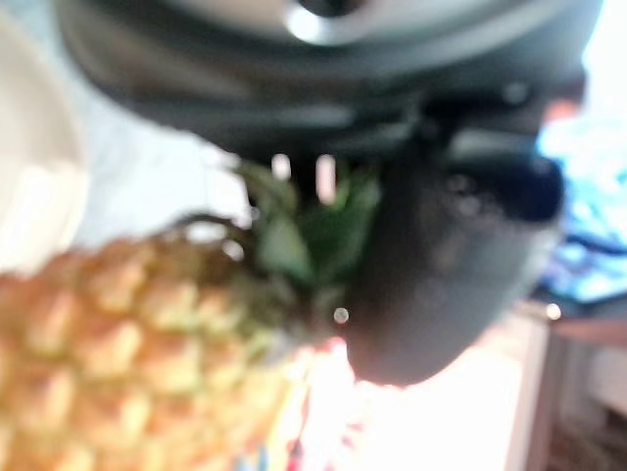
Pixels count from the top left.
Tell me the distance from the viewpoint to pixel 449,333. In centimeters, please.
6.7
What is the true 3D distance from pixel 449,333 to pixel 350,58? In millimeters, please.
58
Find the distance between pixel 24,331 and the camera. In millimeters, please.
74
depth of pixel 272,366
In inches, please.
3.8
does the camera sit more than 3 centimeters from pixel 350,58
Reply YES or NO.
YES
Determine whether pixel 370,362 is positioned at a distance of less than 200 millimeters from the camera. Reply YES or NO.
YES
